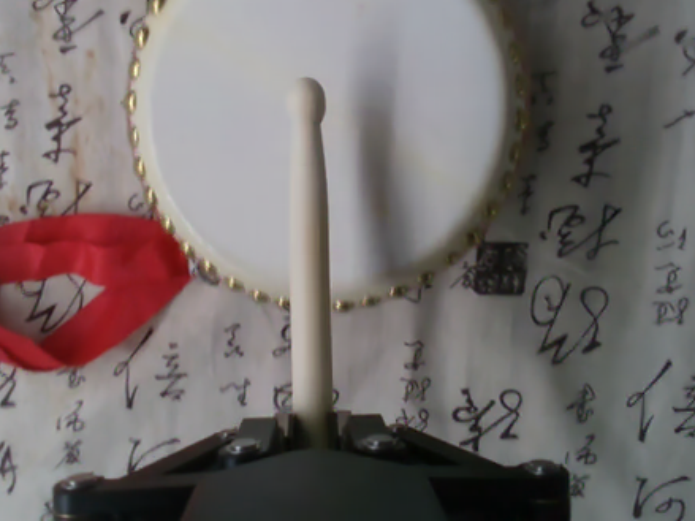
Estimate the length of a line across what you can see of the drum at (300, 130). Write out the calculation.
True span ≈ 16.2 cm
Opposite edges: (129, 130), (526, 130)
Span in the image = 526 - 129 = 397 px
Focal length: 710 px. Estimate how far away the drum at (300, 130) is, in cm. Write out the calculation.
Depth = focal length · true span / span in the image = 710 · 16.2 / 397 = 29.0 cm
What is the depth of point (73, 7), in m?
0.394
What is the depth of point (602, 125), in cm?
38.9
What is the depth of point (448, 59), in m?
0.277
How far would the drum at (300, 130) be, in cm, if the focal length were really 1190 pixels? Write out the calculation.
Depth = focal length · true span / span in the image = 1190 · 16.2 / 397 = 48.6 cm
